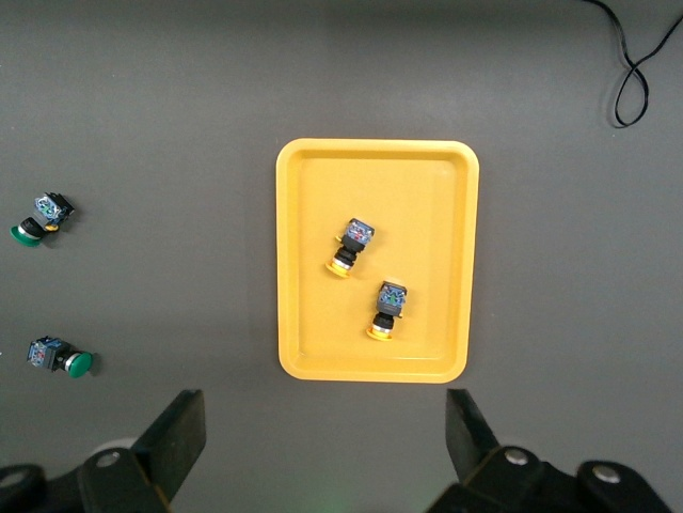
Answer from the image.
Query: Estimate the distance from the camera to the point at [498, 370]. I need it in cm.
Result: 60.7 cm
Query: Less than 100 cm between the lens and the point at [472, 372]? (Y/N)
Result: Y
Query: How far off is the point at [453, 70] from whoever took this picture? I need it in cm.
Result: 54.2 cm
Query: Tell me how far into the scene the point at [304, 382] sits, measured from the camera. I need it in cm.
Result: 62.3 cm
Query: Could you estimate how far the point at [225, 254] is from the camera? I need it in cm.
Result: 59.7 cm
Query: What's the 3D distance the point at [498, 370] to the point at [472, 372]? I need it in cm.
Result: 3.9 cm
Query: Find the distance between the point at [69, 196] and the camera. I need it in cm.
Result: 59.2 cm
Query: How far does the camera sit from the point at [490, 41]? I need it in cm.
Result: 53.4 cm
